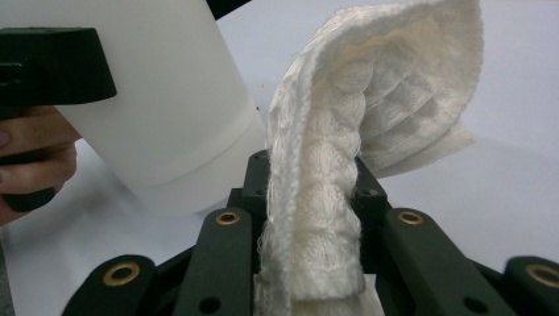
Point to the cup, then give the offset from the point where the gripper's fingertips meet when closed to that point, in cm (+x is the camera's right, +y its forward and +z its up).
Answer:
(152,99), offset (-5.9, 0.0, 3.0)

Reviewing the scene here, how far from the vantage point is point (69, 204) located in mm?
245

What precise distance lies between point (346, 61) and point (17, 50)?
0.099 metres

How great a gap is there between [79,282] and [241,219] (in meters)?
0.181

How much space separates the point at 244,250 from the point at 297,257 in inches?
0.59

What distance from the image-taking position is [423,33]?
3.66 inches

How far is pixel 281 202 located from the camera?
2.84 inches

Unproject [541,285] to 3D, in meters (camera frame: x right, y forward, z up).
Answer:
(0.049, 0.053, -0.024)

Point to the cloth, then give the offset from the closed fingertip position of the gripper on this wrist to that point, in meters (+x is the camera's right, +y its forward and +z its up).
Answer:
(396,86), offset (0.033, -0.010, 0.032)

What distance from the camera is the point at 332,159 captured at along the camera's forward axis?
0.080 m

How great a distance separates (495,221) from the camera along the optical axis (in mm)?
152

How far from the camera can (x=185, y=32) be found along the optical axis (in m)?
0.114

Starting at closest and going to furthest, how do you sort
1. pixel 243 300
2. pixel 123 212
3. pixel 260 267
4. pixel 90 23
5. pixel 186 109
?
pixel 243 300, pixel 260 267, pixel 90 23, pixel 186 109, pixel 123 212

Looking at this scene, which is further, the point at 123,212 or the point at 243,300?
the point at 123,212

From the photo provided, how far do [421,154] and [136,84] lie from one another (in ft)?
0.404

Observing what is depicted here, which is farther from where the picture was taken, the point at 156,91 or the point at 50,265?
the point at 50,265

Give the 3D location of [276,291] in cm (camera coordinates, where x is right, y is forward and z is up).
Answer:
(-0.1, 6.7, -3.1)

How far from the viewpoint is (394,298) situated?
0.066 metres

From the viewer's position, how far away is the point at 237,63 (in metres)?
0.360
